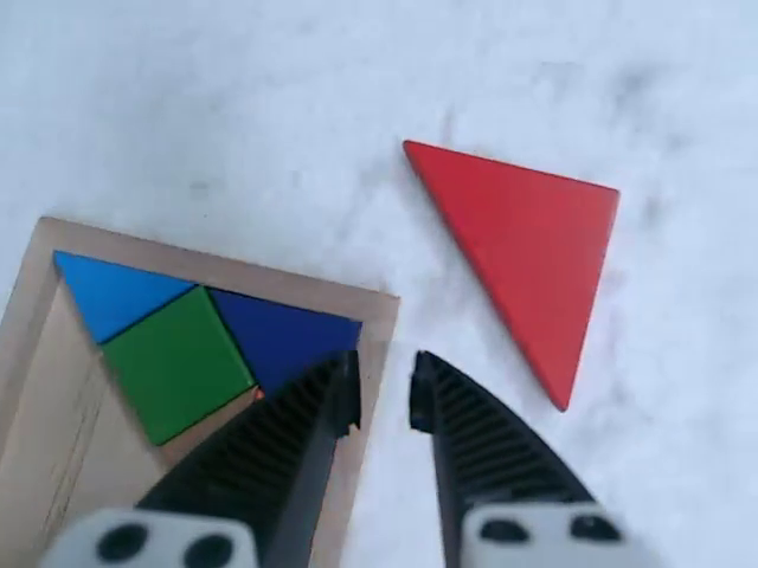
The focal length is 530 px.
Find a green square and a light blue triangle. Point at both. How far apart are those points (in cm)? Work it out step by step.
Green square: pixel (178, 363), depth ~ 16.5 cm
Light blue triangle: pixel (114, 295), depth ~ 16.9 cm
Offset in the image plane ~ 3.0 cm
Depth offset = 16.9 - 16.5 = 0.4 cm
Straight-line distance = sqrt(offset in the image plane**2 + depth offset**2) = sqrt(3.0**2 + 0.4**2) = 3.0 cm
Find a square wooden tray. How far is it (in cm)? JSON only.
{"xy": [77, 456], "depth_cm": 17.1}
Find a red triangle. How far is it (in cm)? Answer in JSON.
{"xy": [530, 230], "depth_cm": 16.9}
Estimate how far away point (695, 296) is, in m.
0.17
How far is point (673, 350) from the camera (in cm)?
16.9
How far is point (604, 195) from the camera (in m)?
0.17
